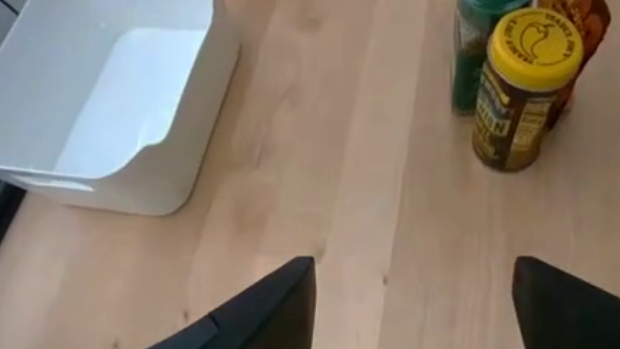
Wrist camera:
width (the yellow-lidded jar)	0.042 m
the yellow-lidded jar real-world length	0.106 m
